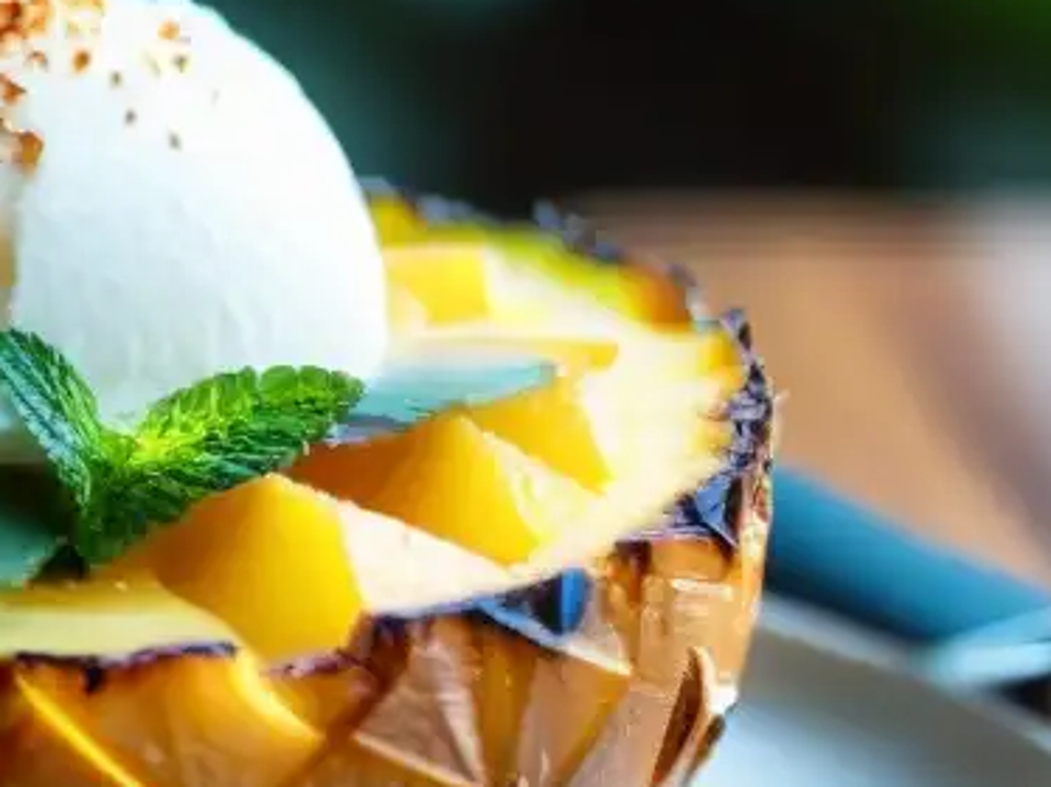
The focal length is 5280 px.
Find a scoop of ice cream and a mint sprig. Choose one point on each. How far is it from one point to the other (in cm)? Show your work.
Scoop of ice cream: pixel (1, 215), depth ~ 46.7 cm
Mint sprig: pixel (161, 437), depth ~ 44.2 cm
Offset in the image plane ~ 2.3 cm
Depth offset = 46.7 - 44.2 = 2.5 cm
Distance = sqrt(offset in the image plane**2 + depth offset**2) = sqrt(2.3**2 + 2.5**2) = 3.4 cm
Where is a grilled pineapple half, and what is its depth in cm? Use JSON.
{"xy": [51, 740], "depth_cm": 42.5}
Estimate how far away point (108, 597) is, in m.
0.441
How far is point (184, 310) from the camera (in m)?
0.467
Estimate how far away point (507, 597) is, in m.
0.434
